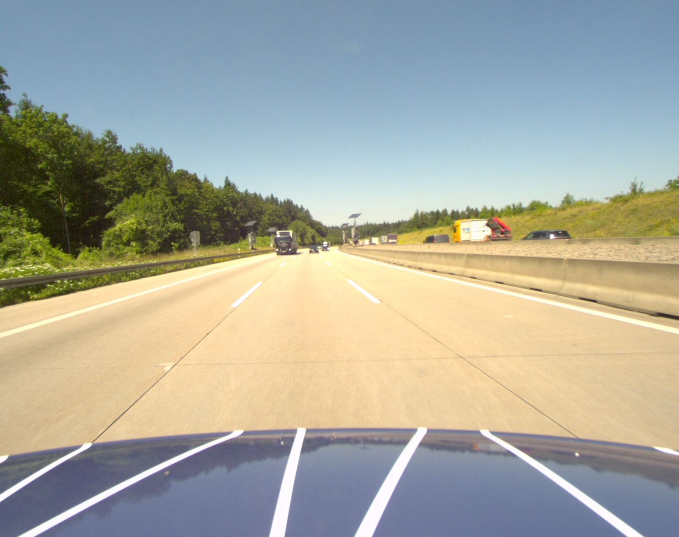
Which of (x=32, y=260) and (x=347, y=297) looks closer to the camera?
(x=347, y=297)

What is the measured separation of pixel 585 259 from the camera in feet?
38.6

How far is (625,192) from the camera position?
4772cm

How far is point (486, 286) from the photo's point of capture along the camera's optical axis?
1365 cm

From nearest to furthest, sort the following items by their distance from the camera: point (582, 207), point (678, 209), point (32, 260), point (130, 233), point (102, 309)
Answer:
point (102, 309) → point (32, 260) → point (130, 233) → point (678, 209) → point (582, 207)

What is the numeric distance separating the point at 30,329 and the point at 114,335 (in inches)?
88.5

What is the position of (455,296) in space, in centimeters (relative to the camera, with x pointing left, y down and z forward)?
(-334, 81, 1117)

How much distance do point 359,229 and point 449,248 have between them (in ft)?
155

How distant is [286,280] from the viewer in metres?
16.8

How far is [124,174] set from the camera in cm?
4935

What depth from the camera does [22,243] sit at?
15.3 meters

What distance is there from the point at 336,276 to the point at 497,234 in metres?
31.3

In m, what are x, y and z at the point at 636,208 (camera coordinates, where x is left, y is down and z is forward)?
(-31.50, -6.60, 42.01)

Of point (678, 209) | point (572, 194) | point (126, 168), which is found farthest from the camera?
point (572, 194)

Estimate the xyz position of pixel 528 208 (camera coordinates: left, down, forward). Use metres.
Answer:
(-32.58, -10.76, 66.51)

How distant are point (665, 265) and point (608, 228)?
130 feet

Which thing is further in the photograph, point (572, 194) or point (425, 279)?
point (572, 194)

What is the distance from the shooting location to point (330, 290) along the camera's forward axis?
511 inches

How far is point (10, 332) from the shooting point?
6.87 m

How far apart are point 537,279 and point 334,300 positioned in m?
6.15

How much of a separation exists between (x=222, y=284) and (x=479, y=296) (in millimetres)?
10224

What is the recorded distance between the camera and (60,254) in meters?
17.4

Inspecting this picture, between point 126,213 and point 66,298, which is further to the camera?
point 126,213
